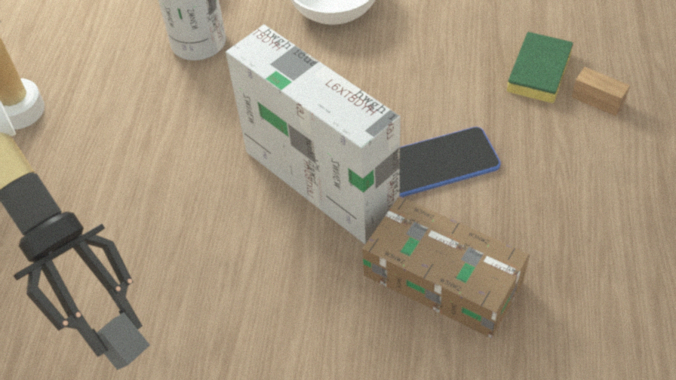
In this image, is the block near (122, 341) over 66 centimetres away from the camera?
Answer: Yes
For this image, determine the depth of the box near (445, 265). Answer in cm.
Answer: 98.1 centimetres
What's the distance from my viewpoint to the phone near (446, 160), in cm?
Answer: 113.4 centimetres
How far into the scene is the sponge near (539, 67), counting from the camera, in cm?
Answer: 120.1 centimetres
